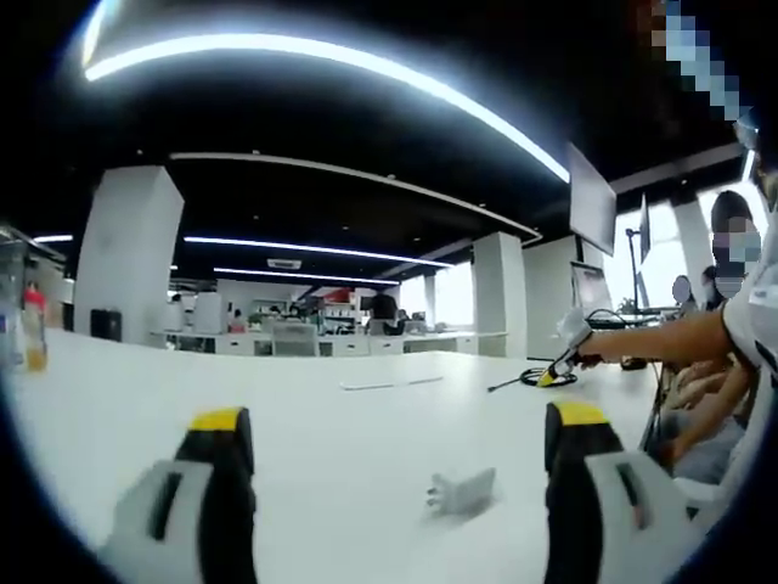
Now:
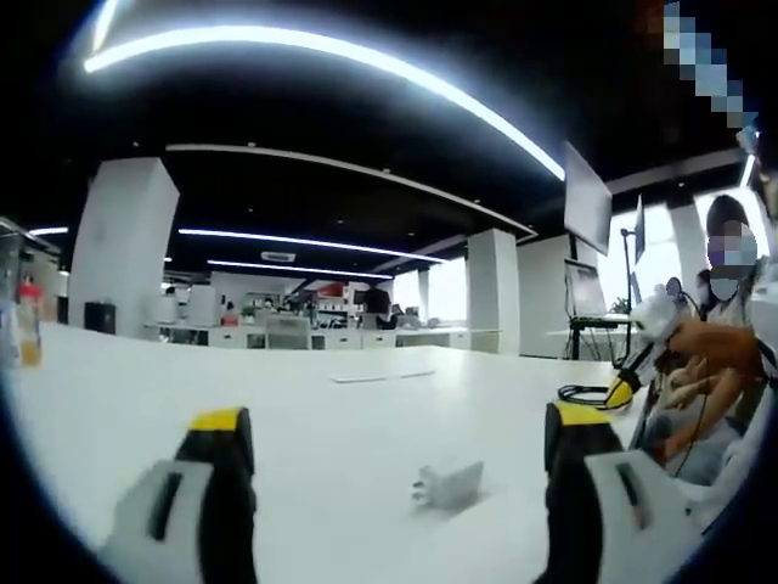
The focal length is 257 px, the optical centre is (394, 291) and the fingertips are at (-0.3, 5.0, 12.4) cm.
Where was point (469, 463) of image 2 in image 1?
[480, 470]
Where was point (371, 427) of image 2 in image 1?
[380, 434]
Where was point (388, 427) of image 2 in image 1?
[397, 434]
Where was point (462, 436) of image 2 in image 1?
[472, 442]
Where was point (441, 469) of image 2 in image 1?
[453, 475]
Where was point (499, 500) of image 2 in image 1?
[508, 506]
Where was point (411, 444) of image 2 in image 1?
[421, 451]
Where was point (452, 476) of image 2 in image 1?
[465, 482]
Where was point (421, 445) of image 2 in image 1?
[428, 451]
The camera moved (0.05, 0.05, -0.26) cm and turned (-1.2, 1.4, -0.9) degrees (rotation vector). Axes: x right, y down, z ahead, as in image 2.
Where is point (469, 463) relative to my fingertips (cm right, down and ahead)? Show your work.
Match in image 1: (480, 470)
Lens distortion: too large to triangulate
Estimated depth ≈ 17.2 cm
Right of the camera ≈ 6.2 cm
Down from the camera ≈ 14.3 cm
Offset = (right, down, depth) − fingertips = (6.2, 14.3, 17.2) − (-0.3, 5.0, 12.4) = (6.5, 9.3, 4.8) cm
Would closing now pinch that exact spot? no
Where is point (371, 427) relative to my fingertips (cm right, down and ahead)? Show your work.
Match in image 1: (380, 434)
Lens distortion: too large to triangulate
Estimated depth ≈ 33.7 cm
Right of the camera ≈ -3.5 cm
Down from the camera ≈ 19.9 cm
Offset = (right, down, depth) − fingertips = (-3.5, 19.9, 33.7) − (-0.3, 5.0, 12.4) = (-3.2, 14.9, 21.3) cm
Would closing now pinch that exact spot? no
